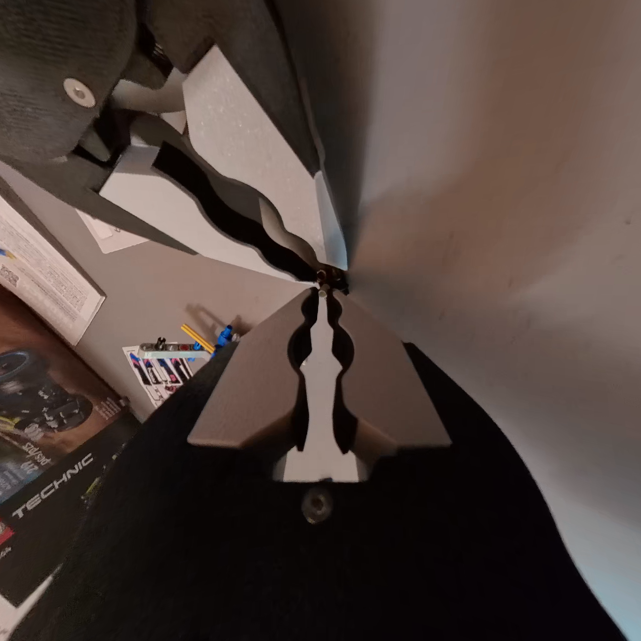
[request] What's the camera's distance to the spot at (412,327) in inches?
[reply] 6.1 in.
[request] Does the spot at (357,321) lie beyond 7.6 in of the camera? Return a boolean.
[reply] False
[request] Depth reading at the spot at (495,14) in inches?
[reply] 3.8 in.
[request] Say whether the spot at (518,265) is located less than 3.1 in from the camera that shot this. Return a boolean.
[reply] False
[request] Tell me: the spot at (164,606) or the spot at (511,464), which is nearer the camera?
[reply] The spot at (164,606).
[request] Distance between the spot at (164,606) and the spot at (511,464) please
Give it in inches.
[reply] 2.7 in.
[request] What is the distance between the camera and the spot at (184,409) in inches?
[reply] 2.8 in.
